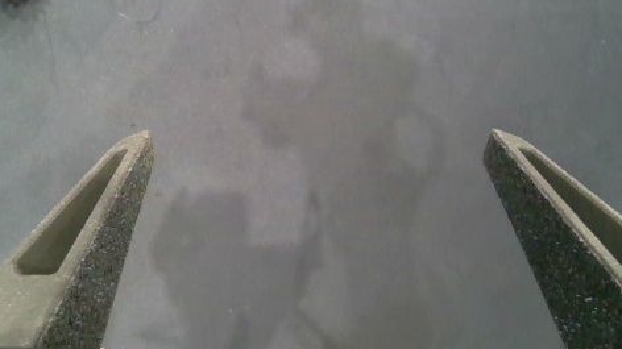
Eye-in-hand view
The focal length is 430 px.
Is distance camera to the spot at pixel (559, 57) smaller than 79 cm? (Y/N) Y
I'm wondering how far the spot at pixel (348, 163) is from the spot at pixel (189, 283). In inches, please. approx 6.3 in
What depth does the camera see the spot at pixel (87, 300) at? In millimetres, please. 79 mm or so.
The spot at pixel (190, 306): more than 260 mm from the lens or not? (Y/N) Y
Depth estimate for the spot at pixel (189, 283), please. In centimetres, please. I'd say 33.1 cm.
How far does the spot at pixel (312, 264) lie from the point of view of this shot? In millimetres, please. Roughly 351 mm from the viewpoint.
